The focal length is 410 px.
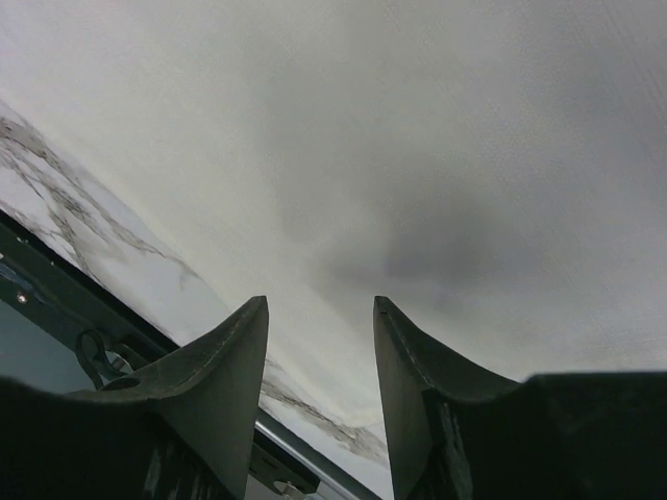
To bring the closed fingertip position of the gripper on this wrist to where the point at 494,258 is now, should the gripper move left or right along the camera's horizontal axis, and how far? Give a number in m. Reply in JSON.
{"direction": "right", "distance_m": 0.059}

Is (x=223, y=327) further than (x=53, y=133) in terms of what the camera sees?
No

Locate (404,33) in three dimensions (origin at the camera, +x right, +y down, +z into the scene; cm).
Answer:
(1.8, -5.7, 10.6)

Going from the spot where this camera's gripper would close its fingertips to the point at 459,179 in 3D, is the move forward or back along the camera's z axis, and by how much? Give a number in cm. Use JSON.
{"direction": "back", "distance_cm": 2.4}

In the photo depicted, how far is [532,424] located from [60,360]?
1.556 feet

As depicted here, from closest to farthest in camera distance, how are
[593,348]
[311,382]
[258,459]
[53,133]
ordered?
1. [593,348]
2. [53,133]
3. [311,382]
4. [258,459]

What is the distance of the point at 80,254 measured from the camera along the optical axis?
0.836 ft

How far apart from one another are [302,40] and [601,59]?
77mm

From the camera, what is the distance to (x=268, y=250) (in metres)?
0.180

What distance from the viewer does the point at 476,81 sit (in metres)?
0.106

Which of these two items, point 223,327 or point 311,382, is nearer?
point 223,327

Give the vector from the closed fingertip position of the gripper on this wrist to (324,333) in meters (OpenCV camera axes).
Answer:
(0.000, 0.021, 0.054)

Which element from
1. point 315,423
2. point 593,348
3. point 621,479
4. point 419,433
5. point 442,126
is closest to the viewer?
point 621,479

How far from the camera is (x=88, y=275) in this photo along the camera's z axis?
270mm

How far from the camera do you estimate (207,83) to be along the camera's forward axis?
0.139 metres

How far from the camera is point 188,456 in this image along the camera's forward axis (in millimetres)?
69

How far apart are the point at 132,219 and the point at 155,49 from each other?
0.315 ft

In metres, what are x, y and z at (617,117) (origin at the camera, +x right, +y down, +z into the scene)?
(0.069, -0.033, 0.099)

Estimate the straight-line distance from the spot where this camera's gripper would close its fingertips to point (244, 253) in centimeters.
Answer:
5.7

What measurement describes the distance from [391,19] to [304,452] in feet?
0.985

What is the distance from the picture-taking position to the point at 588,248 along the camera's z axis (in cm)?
12.2

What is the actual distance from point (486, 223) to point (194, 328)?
0.194m

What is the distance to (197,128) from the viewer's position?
153 millimetres

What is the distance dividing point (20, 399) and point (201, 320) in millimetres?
216

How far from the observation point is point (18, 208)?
0.249 m

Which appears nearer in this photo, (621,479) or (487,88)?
(621,479)

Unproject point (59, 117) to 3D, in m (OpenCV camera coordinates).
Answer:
(-0.123, -0.060, 0.180)
